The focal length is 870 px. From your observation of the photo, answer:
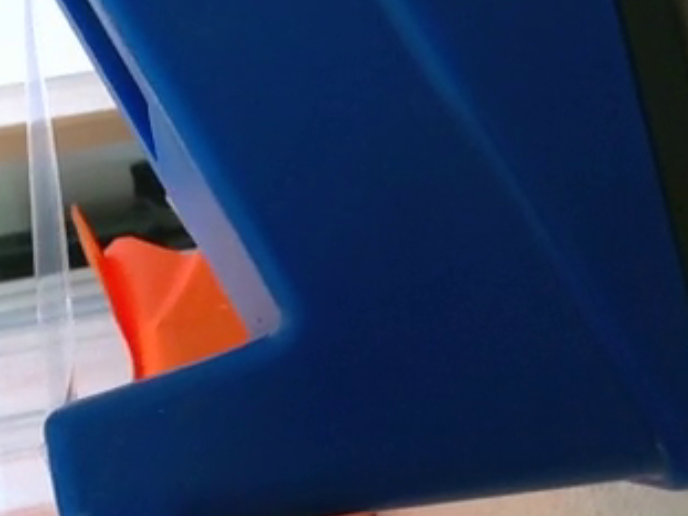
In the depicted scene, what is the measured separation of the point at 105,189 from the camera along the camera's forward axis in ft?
12.707

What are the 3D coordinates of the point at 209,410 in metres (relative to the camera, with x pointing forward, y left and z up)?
(0.080, 0.013, -0.014)

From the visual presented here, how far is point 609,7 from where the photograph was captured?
3.28 inches

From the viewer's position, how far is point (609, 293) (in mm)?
81

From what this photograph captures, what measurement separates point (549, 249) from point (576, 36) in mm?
20

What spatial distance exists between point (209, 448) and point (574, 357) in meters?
0.034

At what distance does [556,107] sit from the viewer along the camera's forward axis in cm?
8.2

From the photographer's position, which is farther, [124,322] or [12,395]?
[12,395]

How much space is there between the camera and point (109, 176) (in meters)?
3.895

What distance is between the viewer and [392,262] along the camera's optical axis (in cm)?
8.1

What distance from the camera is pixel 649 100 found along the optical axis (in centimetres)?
8.3

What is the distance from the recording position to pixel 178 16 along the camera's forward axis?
8.1cm

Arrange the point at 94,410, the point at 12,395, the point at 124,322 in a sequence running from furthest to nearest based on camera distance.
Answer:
the point at 12,395 → the point at 124,322 → the point at 94,410

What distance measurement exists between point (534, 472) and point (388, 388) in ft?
0.051

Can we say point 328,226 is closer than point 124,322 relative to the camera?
Yes

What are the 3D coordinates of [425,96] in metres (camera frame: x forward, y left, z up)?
(0.081, -0.007, 0.015)

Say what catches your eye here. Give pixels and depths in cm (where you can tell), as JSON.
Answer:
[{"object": "clear tape strip", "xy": [43, 171]}, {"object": "blue tape dispenser", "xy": [414, 127], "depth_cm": 8.1}]

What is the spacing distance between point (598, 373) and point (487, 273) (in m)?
0.013
